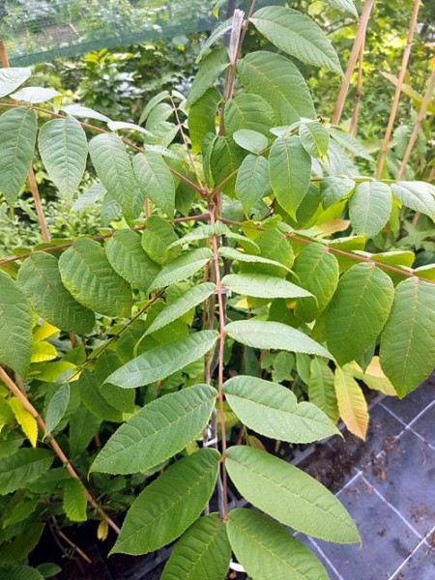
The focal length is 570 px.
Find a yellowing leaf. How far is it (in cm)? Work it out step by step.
Position in the image: (351, 402)
Opposite edges: (338, 366), (362, 439)
Apparent size = √((362 - 338)² + (439 - 366)²) = 77 px
Real size ≈ 9.5 cm
Depth = focal length · real size / apparent size = 570 · 9.5 / 77 = 70.3 cm
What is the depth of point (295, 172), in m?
0.438
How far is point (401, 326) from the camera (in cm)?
41.2
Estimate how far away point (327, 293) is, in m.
0.424
